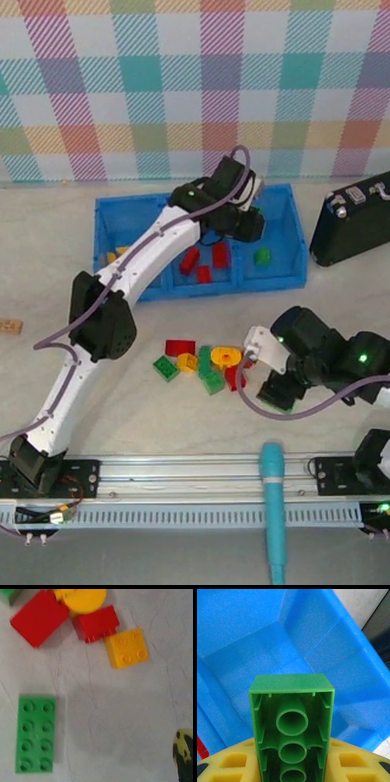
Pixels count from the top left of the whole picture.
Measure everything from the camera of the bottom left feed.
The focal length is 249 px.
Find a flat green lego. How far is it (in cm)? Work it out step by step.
Location: (35, 733)
Endpoints: (33, 772), (37, 694)
Apparent span = √((37 − 33)² + (772 − 694)²) = 78 px
Physical span ≈ 6.5 cm
Distance = focal length × physical span / apparent span = 249 × 6.5 / 78 = 20.8 cm
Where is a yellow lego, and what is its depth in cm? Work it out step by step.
Location: (126, 649)
Endpoints: (108, 654), (146, 642)
Apparent span = √((146 − 108)² + (654 − 642)²) = 40 px
Physical span ≈ 3.6 cm
Distance = focal length × physical span / apparent span = 249 × 3.6 / 40 = 22.4 cm
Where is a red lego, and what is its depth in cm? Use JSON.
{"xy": [38, 617], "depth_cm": 19.9}
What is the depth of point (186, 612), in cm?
25.8
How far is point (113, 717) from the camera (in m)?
0.24
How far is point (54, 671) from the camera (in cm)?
23.1
